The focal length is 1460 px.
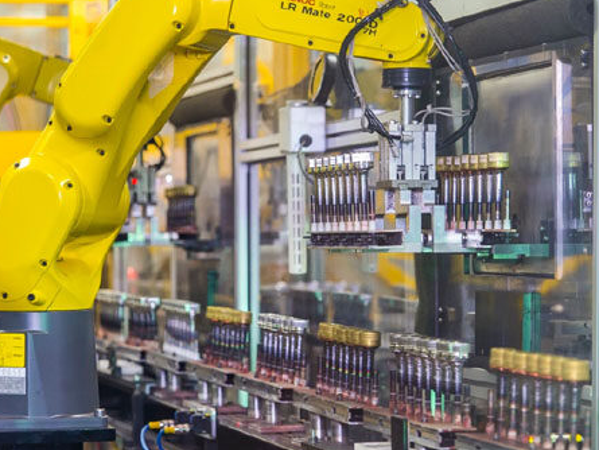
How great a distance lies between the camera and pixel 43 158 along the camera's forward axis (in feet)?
11.6

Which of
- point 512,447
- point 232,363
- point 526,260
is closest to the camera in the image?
point 512,447

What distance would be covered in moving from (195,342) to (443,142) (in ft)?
5.78

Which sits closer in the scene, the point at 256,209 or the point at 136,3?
the point at 136,3

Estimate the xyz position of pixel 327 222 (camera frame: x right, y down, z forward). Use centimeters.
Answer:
(7, -1, 371)

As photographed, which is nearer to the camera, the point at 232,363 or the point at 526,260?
the point at 526,260

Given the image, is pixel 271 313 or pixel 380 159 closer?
pixel 380 159

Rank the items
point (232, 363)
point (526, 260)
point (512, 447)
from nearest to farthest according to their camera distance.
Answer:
point (512, 447), point (526, 260), point (232, 363)

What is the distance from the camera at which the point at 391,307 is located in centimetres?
395

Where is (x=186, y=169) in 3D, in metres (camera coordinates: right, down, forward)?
(-0.45, -0.22, 5.81)

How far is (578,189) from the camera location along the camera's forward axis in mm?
3065

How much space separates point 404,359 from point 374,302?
801 millimetres

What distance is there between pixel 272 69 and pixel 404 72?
1.67 metres

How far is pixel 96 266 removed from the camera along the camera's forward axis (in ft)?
12.3

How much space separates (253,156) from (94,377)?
4.44 feet

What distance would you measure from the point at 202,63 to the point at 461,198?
75 cm

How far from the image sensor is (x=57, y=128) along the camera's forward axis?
11.6 feet

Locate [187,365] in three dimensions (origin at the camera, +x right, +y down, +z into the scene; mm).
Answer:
(-358, 451, 4714)

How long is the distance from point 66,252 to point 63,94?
0.49 meters

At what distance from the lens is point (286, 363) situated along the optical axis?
400 cm

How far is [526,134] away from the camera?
10.8 ft

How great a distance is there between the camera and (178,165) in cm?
587

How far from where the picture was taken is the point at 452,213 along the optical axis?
10.8ft
